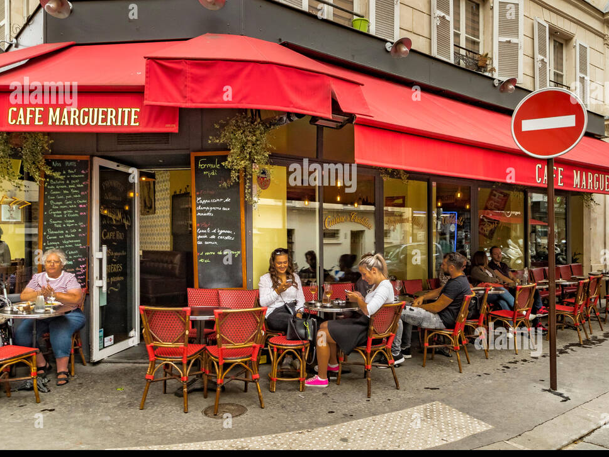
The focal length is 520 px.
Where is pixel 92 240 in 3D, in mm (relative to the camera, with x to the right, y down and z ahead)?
(-2584, 137, 6472)

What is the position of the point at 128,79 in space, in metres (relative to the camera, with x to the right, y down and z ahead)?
(-1.77, -1.50, 5.25)

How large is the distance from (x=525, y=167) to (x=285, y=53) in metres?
3.55

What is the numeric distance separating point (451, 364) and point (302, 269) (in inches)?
88.9

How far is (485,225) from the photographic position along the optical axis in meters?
10.3

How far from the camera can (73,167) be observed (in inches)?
252

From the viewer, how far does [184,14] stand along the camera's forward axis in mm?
6230

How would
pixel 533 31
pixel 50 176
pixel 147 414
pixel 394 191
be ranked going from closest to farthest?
pixel 147 414, pixel 50 176, pixel 394 191, pixel 533 31

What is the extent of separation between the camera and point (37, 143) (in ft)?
20.1

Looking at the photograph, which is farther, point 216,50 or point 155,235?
point 155,235

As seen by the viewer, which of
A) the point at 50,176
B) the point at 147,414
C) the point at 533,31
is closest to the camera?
the point at 147,414

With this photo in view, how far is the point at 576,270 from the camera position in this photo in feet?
37.5

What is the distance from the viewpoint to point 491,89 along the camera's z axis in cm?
968

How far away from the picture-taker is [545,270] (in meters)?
10.4

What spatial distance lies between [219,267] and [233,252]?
26 centimetres

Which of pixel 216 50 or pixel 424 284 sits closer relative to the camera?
pixel 216 50

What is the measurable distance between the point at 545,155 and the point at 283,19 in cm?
359

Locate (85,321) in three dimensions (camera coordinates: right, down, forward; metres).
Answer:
(-2.58, 1.09, 6.28)

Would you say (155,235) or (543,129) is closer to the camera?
(543,129)

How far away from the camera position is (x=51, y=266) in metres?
5.89

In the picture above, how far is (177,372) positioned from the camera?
5.78 metres

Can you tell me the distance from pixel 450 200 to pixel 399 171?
68.8 inches

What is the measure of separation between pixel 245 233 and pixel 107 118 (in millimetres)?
2003
